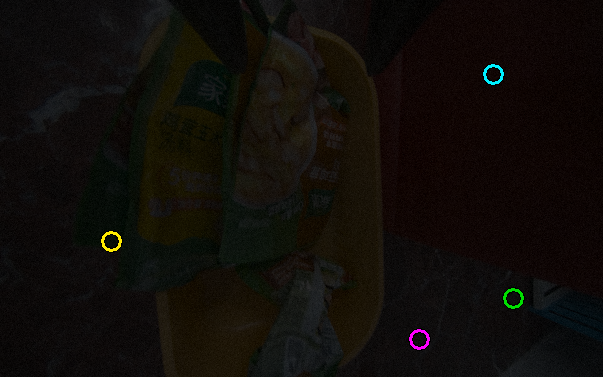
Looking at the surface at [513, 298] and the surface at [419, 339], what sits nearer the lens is the surface at [419, 339].
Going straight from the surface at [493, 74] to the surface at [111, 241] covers 20.5 centimetres.
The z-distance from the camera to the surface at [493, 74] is 11.4 centimetres.
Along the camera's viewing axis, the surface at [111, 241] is 9.4 centimetres out.
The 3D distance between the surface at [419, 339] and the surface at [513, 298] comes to 25.3 centimetres.
